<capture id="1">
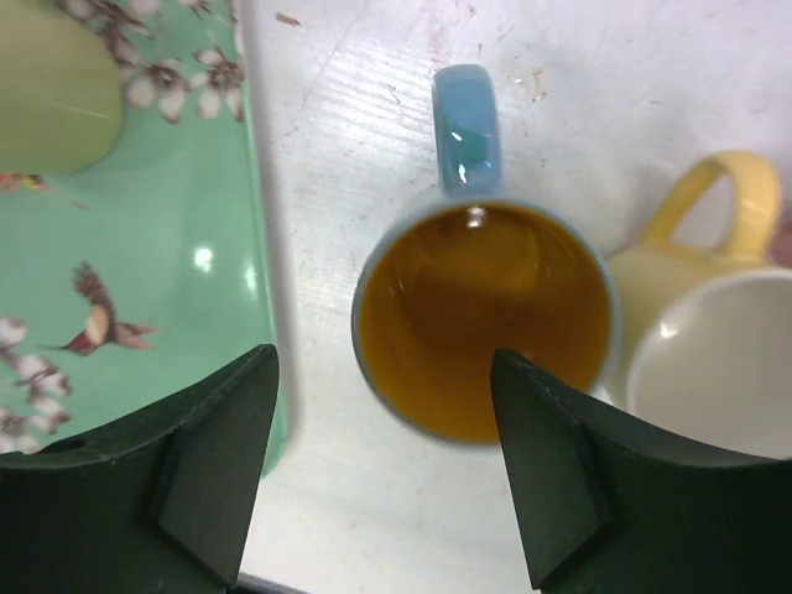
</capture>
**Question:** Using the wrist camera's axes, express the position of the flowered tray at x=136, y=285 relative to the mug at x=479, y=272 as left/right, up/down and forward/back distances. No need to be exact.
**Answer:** Left by 8 inches, down by 0 inches, forward by 1 inch

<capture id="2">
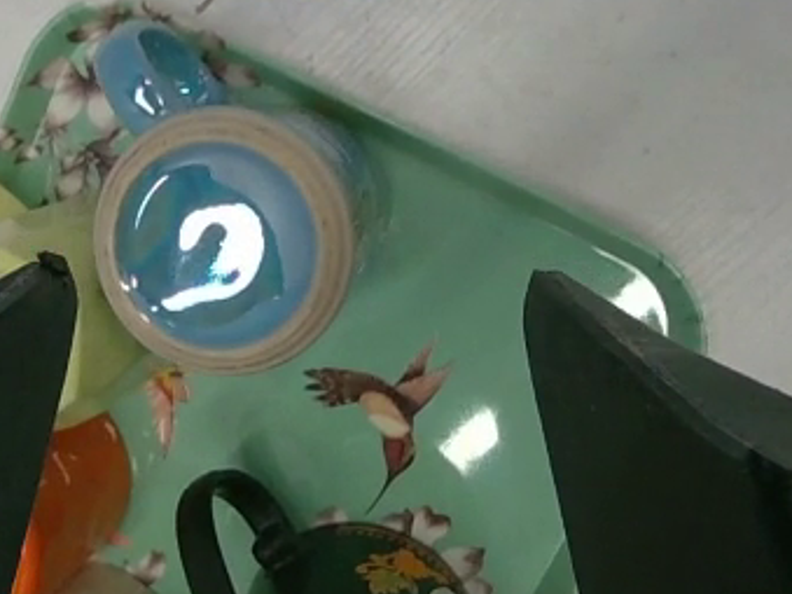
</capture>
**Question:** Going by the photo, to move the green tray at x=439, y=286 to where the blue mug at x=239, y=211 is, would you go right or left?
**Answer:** Left

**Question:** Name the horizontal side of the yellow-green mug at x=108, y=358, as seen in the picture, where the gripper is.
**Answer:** Right

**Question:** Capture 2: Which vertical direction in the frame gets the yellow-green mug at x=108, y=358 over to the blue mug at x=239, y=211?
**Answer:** Up

